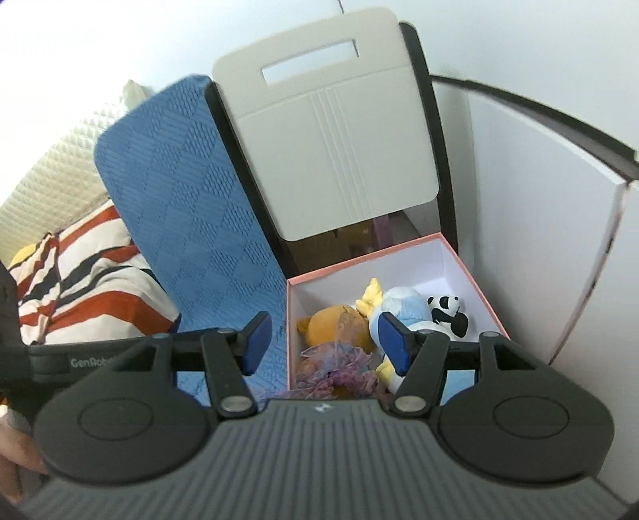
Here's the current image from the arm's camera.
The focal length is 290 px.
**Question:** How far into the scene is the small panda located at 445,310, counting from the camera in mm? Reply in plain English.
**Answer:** The small panda located at 445,310 appears at a camera distance of 429 mm.

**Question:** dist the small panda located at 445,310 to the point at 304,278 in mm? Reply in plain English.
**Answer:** Going straight from the small panda located at 445,310 to the point at 304,278 covers 256 mm.

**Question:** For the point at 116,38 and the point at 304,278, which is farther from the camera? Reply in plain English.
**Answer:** Between the point at 116,38 and the point at 304,278, the object deeper in the scene is the point at 116,38.

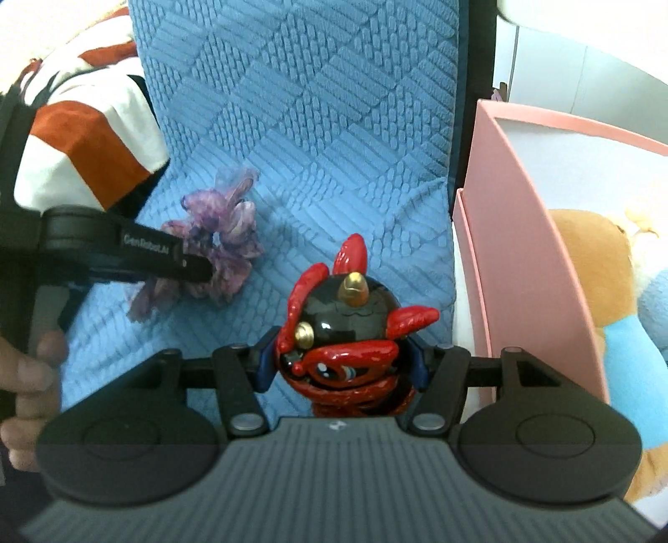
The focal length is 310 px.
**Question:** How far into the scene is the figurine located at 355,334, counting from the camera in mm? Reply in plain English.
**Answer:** The figurine located at 355,334 appears at a camera distance of 100 mm.

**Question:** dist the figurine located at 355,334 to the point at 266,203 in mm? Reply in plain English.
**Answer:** Going straight from the figurine located at 355,334 to the point at 266,203 covers 231 mm.

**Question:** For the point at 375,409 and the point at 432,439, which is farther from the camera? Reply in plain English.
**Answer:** Between the point at 375,409 and the point at 432,439, the object deeper in the scene is the point at 375,409.

